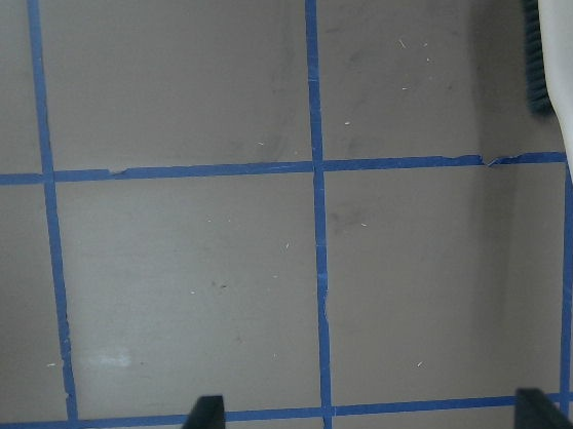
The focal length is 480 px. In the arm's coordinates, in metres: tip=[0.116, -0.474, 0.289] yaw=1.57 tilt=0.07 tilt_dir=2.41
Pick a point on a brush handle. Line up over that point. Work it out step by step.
Brush handle: at (562, 1)
Spot straight below the gripper: (331, 277)
Gap right in the image: about 0.186 m
Gap up in the image: about 0.226 m
Image right, in the arm's axes = (cos(yaw), sin(yaw)) = (cos(1.57), sin(1.57)) = (0.001, 1.000)
Image up, in the arm's axes = (-sin(yaw), cos(yaw)) = (-1.000, 0.001)
Move = gap right * image right + gap up * image up = 0.186 * (0.001, 1.000) + 0.226 * (-1.000, 0.001) = (-0.226, 0.186) m
Goal = tip + move = (0.116, -0.474) + (-0.226, 0.186) = (-0.110, -0.288) m
Length of the move = sqrt((-0.226)^2 + 0.186^2) = 0.293 m
Lined up already (within 0.02 m)? 0.293 >= 0.02, so no
